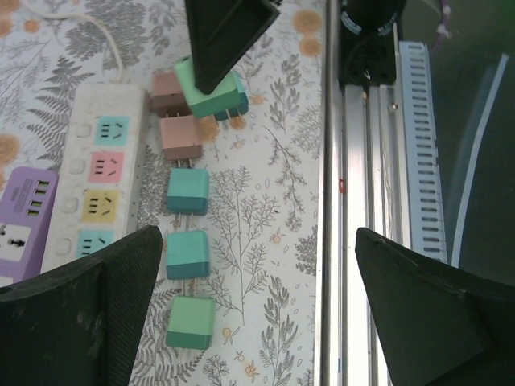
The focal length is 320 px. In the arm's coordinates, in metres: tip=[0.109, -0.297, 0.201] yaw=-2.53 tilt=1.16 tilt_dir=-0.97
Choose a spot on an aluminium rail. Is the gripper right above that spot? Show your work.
Aluminium rail: at (354, 201)
Going straight down, the gripper lands at: (258, 262)
Offset right in the image ≈ 0.109 m
Offset up in the image ≈ 0.068 m
Image right, in the arm's axes = (cos(yaw), sin(yaw)) = (cos(-2.53), sin(-2.53)) = (-0.819, -0.574)
Image up, in the arm's axes = (-sin(yaw), cos(yaw)) = (0.574, -0.819)
Move = offset right · image right + offset up · image up = 0.109 · (-0.819, -0.574) + 0.068 · (0.574, -0.819) = (-0.050, -0.118) m
Target = tip + move = (0.109, -0.297) + (-0.050, -0.118) = (0.059, -0.415) m
Distance to move = √((-0.050)² + (-0.118)²) = 0.128 m
Lined up (within 0.02 m)? 0.128 ≥ 0.02, so no
